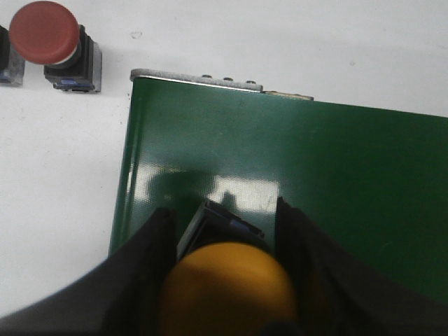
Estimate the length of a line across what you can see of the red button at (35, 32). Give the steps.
Actual size ≈ 3.8 cm
Edge pixels: (9, 32), (78, 32)
Size in the image = 78 - 9 = 69 px
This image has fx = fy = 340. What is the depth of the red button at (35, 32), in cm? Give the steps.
Distance = focal length * actual size / size in the image = 340 * 3.8 / 69 = 18.7 cm
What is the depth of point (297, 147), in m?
0.211
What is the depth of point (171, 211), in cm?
12.1
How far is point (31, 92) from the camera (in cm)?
26.7
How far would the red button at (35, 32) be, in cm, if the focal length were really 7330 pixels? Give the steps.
Distance = focal length * actual size / size in the image = 7330 * 3.8 / 69 = 403.7 cm
